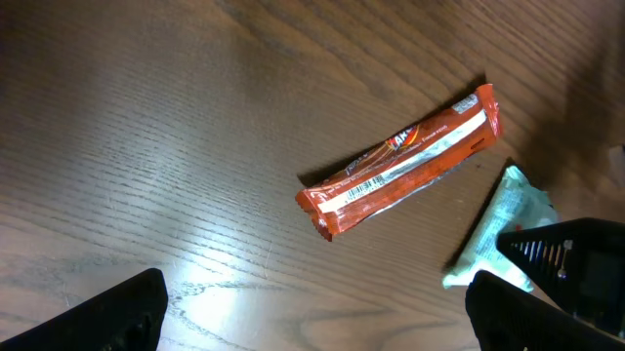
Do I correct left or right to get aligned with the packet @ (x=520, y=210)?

Right.

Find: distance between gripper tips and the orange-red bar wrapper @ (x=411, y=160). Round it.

17 cm.

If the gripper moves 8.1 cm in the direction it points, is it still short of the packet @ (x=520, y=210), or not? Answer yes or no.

Yes.

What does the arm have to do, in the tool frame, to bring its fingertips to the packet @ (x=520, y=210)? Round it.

Right by 19 cm, down by 9 cm and forward by 18 cm.

